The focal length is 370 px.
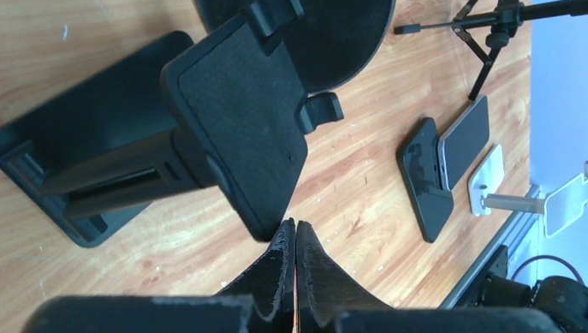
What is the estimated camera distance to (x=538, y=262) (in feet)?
2.609

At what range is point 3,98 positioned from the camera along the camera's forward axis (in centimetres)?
16.7

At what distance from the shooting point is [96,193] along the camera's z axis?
15.6 cm

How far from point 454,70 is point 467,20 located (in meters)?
0.079

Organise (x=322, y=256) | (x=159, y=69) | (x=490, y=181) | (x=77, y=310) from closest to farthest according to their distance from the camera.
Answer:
(x=77, y=310), (x=322, y=256), (x=159, y=69), (x=490, y=181)

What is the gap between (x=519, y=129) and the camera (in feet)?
2.088

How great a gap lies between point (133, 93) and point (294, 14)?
0.318 feet

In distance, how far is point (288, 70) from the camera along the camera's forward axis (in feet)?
0.549

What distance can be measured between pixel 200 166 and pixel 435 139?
0.355 metres

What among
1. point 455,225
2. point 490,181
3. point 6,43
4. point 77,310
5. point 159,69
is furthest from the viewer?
point 490,181

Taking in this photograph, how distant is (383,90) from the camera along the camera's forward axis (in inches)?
14.04

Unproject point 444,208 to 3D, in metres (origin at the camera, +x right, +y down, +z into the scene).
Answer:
(0.189, 0.053, 0.458)

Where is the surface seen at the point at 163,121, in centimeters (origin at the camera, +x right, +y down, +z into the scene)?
(-7.4, -2.6, 21.3)

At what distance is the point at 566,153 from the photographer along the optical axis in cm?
70.7

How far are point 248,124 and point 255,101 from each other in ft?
0.038

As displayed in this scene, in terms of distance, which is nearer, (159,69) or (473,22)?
(159,69)

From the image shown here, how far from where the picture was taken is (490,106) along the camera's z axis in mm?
534

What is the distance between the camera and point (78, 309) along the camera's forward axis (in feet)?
0.110

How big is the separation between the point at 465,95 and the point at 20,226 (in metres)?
0.476

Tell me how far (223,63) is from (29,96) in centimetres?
10.9

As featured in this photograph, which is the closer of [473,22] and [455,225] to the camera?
[473,22]

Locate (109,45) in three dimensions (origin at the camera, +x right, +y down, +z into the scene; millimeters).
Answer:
(-95, -62, 194)

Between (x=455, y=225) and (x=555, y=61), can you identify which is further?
(x=555, y=61)
